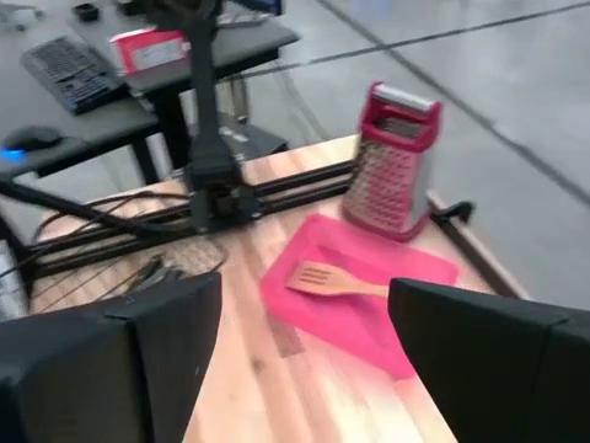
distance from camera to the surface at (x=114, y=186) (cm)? 207.0 cm
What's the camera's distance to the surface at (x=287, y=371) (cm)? 57.2 cm
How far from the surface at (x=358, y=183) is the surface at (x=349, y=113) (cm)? 211.1 cm
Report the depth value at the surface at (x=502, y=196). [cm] 209.9 cm
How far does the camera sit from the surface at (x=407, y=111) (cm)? 60.7 cm
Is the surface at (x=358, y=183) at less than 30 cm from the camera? no
